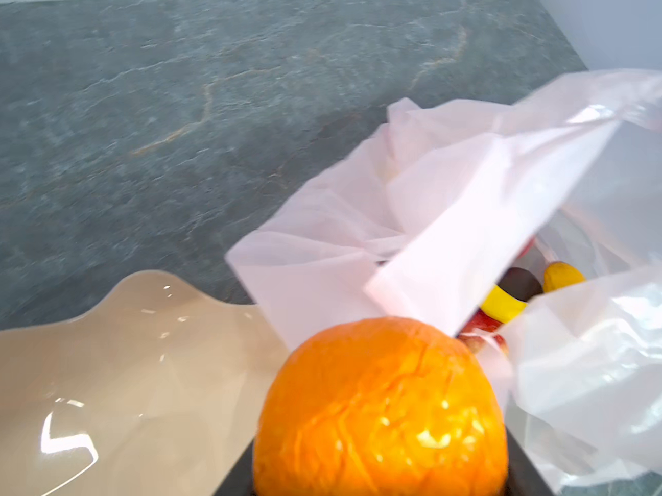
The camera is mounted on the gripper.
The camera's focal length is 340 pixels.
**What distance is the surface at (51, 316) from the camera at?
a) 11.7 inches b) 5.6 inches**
a)

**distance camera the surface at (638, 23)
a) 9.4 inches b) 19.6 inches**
b)

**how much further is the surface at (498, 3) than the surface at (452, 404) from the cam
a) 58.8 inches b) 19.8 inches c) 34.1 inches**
b)

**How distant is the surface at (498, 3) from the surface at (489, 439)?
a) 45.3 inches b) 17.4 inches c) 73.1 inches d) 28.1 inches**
d)

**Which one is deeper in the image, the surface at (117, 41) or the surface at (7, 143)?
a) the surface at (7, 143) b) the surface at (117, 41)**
b)

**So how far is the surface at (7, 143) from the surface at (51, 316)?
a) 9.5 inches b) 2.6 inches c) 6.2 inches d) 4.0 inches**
c)

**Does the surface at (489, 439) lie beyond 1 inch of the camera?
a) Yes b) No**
a)

